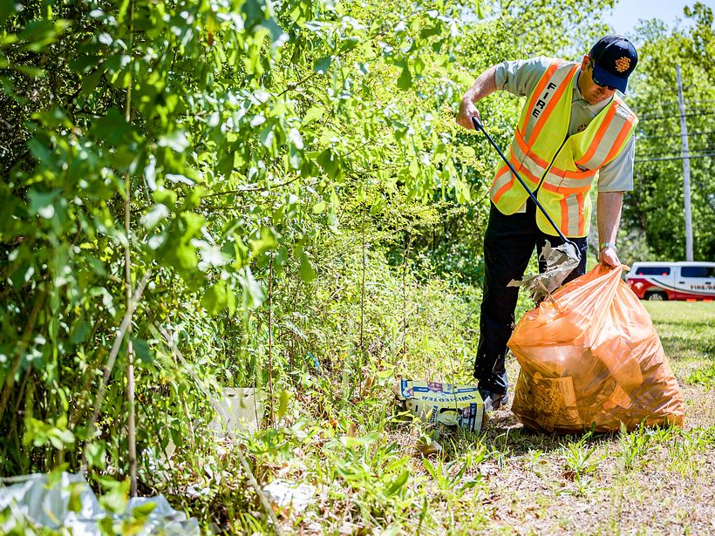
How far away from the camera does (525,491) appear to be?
2.68 metres

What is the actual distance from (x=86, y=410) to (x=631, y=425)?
2479 mm

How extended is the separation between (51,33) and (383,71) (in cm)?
221

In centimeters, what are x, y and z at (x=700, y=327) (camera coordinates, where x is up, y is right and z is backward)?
(-74, 430, -875)

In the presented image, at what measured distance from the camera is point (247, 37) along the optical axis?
68.2 inches

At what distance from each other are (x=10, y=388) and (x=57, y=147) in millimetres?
572

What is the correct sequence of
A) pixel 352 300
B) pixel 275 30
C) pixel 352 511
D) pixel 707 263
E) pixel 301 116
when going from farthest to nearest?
pixel 707 263 > pixel 352 300 > pixel 301 116 > pixel 352 511 > pixel 275 30

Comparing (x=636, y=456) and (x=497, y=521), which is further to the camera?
(x=636, y=456)

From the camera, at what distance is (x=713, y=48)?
103 ft

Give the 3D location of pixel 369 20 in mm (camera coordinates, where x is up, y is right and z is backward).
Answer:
(1358, 65, -3829)

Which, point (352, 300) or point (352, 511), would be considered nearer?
point (352, 511)

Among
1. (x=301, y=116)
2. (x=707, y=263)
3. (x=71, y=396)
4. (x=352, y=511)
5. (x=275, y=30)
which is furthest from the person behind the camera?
(x=707, y=263)

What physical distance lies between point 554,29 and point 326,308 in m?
7.68

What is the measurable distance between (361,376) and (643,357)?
1.36 meters

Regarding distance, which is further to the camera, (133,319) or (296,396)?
(296,396)

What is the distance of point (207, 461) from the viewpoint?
2.23 metres

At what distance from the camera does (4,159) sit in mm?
2019

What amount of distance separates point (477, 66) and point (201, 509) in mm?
5815

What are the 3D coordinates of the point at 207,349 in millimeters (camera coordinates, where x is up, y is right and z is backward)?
(-277, -511, -2395)

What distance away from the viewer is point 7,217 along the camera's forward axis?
54.2 inches

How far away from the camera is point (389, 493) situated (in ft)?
7.43

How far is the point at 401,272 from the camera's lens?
4889 mm

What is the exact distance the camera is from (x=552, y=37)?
996 cm
